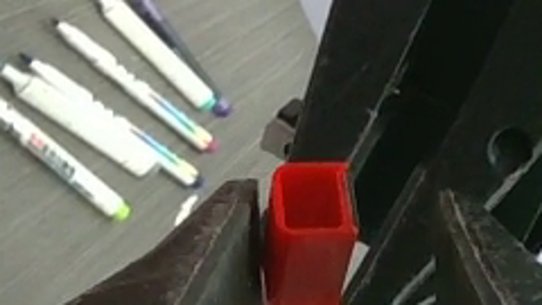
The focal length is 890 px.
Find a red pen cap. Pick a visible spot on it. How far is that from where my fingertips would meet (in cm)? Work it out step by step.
Where the fingertips would meet: at (344, 203), depth ≈ 14.9 cm
Red pen cap: at (308, 247), depth ≈ 12.9 cm
Forward = object depth − fingertip depth = 12.9 − 14.9 = -2.0 cm
Right of the fingertips ≈ -0.5 cm
Down from the fingertips ≈ 0.4 cm
Total distance = √(forward² + right² + down²) = √((-2.0)² + (-0.5)² + 0.4²) = 2.1 cm
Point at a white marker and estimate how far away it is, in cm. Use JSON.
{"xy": [3, 116], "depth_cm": 39.1}
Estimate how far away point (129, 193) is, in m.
0.46
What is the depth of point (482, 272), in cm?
10.2
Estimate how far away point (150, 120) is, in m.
0.50
